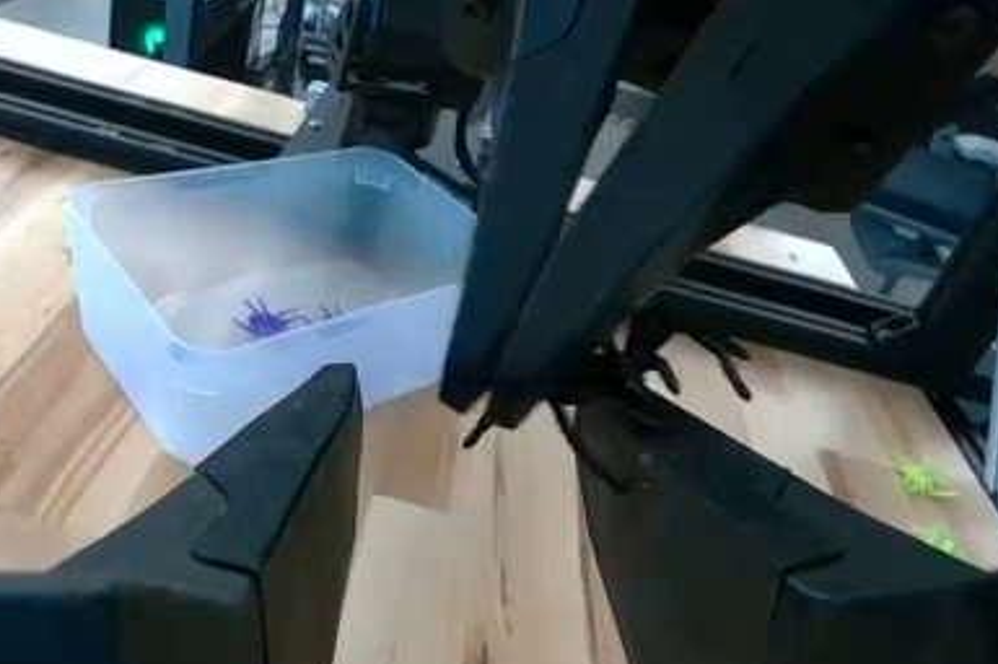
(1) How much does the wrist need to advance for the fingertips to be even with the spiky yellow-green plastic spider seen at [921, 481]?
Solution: 27.6 cm from the fingertips.
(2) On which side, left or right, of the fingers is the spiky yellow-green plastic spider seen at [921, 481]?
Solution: The answer is right.
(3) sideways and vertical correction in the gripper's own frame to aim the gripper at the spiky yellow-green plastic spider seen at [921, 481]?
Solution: Move the gripper 26.3 cm right and 20.1 cm down.
